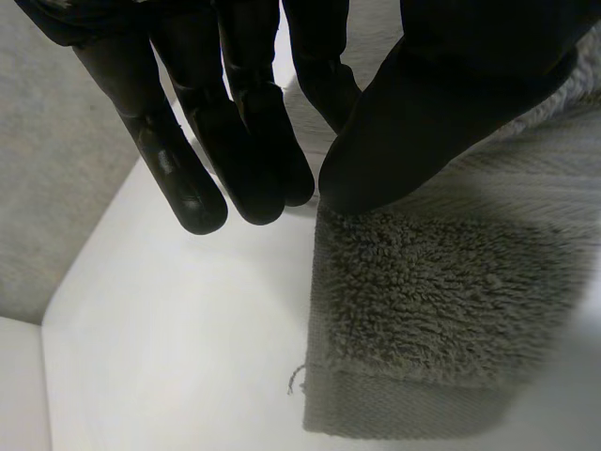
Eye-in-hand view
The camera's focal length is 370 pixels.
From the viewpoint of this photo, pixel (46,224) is 589 millimetres away.
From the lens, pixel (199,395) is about 267 millimetres away.
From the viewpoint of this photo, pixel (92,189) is 615 millimetres away.
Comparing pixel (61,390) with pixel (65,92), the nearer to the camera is pixel (61,390).
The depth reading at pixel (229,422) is 238 millimetres.
